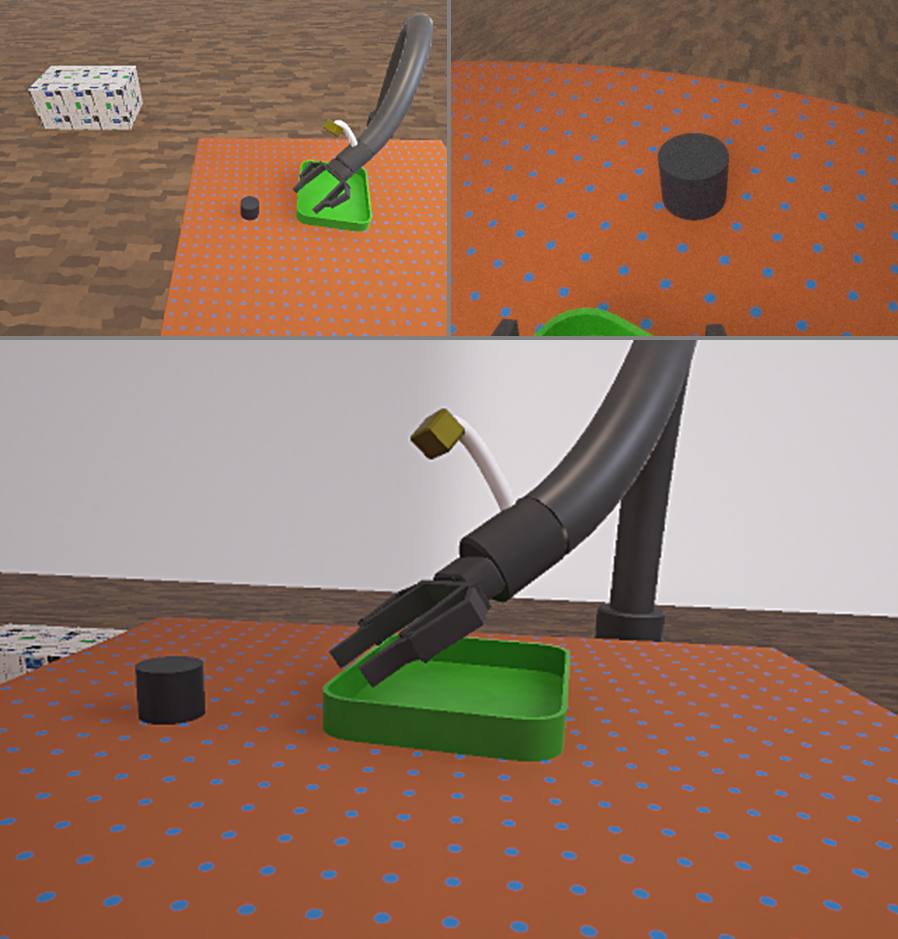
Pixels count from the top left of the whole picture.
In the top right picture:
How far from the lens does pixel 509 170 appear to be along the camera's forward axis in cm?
30.4

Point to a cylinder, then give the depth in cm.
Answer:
(693, 176), 23.2 cm

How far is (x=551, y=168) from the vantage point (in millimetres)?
303

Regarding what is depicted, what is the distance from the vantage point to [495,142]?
1.107 feet

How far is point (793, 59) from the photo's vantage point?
1.80m

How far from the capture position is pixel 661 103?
14.23 inches

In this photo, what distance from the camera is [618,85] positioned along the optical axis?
39.3 centimetres

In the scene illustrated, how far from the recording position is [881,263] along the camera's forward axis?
221 mm

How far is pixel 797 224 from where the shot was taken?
24.9cm

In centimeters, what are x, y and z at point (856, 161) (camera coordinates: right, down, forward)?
(15.0, -0.8, 29.2)
